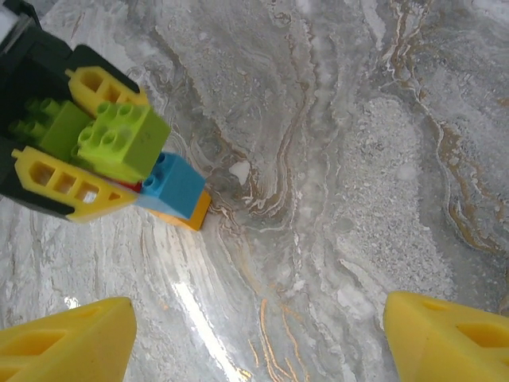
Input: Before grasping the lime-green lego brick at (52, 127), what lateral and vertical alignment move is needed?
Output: Left by 11.3 cm; up by 3.1 cm.
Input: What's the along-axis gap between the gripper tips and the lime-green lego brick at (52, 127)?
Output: 9.9 cm.
